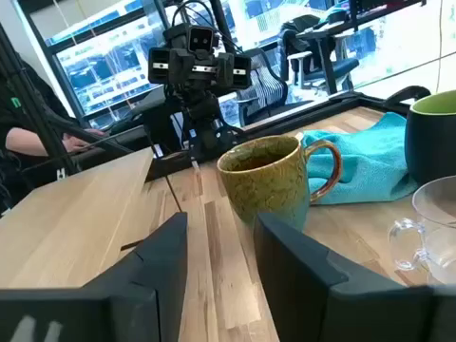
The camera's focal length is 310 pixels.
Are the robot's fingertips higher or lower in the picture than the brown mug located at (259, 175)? The robot's fingertips are lower in the picture.
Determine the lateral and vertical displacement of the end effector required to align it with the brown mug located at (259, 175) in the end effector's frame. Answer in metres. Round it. Aligning the claw with the brown mug located at (259, 175) in the gripper frame takes 0.06 metres right and 0.06 metres down.
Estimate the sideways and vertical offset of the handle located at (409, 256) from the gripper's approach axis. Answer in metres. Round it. To line the gripper up with the handle located at (409, 256) in its own frame, it should move 0.20 metres right and 0.13 metres down.
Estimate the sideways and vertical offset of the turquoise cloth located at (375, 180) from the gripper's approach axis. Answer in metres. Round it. To line the gripper up with the turquoise cloth located at (375, 180) in its own frame, it should move 0.21 metres right and 0.09 metres down.
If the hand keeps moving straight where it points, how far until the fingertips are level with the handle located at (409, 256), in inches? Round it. Close to 6 inches.
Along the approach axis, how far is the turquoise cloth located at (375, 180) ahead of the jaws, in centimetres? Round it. 26 centimetres ahead.
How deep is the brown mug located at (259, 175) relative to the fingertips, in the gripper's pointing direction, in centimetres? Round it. 21 centimetres along the approach axis.
